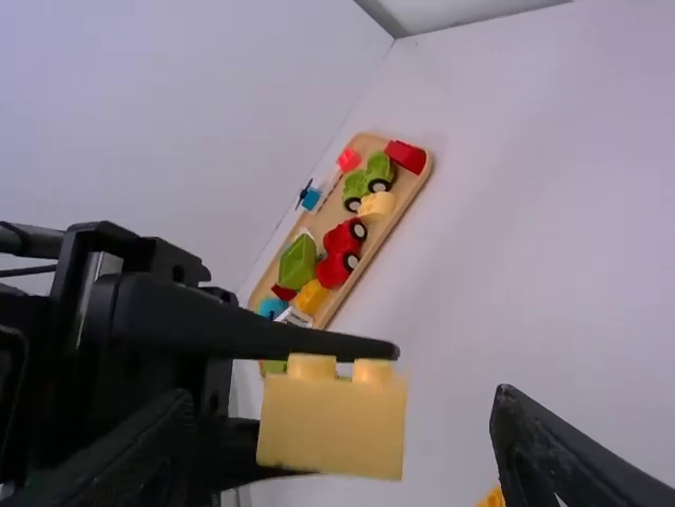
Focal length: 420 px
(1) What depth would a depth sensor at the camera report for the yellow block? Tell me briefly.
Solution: Roughly 9.1 centimeters.
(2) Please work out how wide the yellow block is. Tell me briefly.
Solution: Maybe 2.1 centimeters.
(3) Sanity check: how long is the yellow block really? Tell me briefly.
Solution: Around 3.2 centimeters, longest side.
